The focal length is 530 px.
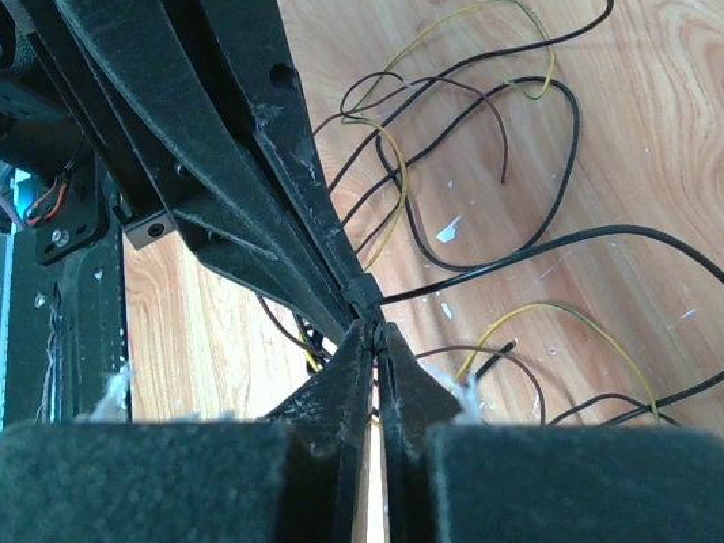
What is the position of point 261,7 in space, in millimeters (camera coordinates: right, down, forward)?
(-27, -72, 143)

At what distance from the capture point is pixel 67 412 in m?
0.366

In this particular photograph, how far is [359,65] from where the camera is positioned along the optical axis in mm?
344

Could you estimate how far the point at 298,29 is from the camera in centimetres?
38.3

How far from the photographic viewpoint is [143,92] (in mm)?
131

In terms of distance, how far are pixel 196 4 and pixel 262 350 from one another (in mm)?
206

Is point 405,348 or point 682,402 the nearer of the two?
point 405,348

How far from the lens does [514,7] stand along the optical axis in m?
0.303

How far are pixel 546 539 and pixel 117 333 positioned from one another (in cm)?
38.7

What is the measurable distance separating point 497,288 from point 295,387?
121mm

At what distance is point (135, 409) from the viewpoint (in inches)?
13.30

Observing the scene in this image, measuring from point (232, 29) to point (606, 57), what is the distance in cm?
21.1

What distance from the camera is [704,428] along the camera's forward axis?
0.660 ft

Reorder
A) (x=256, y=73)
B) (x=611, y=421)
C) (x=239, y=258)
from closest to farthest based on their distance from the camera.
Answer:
(x=256, y=73) < (x=239, y=258) < (x=611, y=421)

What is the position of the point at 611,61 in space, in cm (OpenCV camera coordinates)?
(12.9, -10.8, 26.5)

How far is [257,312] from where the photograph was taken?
1.043ft

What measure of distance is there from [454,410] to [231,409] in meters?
0.243

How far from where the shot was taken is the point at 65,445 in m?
0.035

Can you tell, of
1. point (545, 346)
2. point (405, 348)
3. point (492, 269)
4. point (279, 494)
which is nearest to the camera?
point (279, 494)

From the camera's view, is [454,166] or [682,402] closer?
[682,402]

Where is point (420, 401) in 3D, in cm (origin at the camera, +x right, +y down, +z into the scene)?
(1.0, 2.2, 8.9)

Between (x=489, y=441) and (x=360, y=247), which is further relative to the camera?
(x=360, y=247)

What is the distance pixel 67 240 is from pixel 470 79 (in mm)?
325
